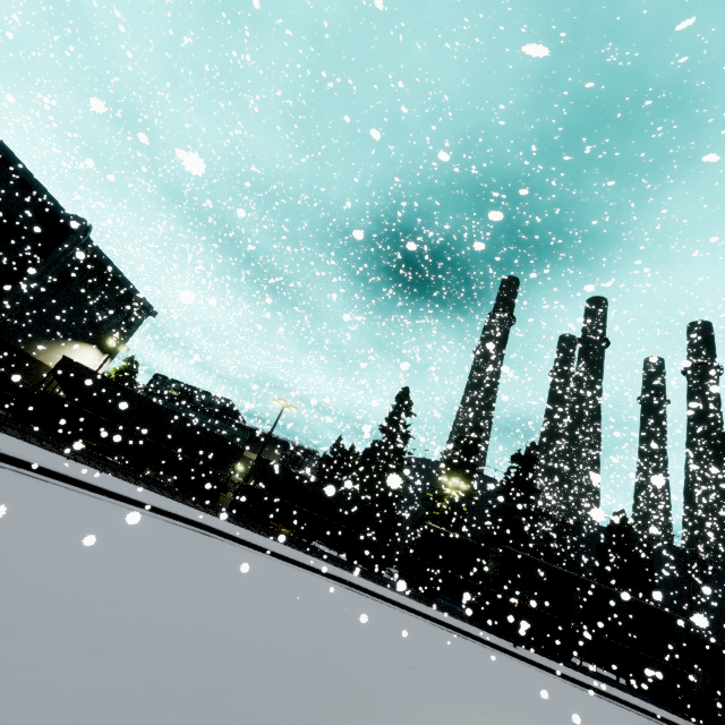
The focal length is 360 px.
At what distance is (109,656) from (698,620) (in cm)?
450

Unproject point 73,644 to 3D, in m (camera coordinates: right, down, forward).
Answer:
(-2.18, 2.12, 2.73)

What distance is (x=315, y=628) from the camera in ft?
20.8

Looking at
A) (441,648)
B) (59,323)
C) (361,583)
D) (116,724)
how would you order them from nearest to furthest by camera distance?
(116,724), (441,648), (361,583), (59,323)

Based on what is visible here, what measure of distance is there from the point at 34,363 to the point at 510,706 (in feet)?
135

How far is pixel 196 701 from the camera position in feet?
8.80

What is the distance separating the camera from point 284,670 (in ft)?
12.9

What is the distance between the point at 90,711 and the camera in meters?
2.13

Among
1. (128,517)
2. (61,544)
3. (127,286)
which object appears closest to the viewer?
(128,517)

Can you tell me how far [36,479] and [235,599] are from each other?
6.51 m

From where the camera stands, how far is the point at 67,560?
14.4 ft

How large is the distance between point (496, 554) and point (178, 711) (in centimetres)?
2700

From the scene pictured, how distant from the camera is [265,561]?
39.8 feet

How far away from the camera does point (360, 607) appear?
11125mm

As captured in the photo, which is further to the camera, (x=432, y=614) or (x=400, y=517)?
(x=400, y=517)

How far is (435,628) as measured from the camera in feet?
47.8

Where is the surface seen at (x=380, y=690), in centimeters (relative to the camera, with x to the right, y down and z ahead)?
(22, 419, 464)

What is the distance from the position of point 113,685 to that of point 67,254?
3768 cm

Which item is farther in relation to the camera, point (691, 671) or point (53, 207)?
point (53, 207)

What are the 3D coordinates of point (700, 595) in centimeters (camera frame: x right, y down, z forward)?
(3282, 2260, 3519)

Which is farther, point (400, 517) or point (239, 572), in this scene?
point (400, 517)

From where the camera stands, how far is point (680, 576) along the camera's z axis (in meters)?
36.3

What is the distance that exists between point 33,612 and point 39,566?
120 centimetres
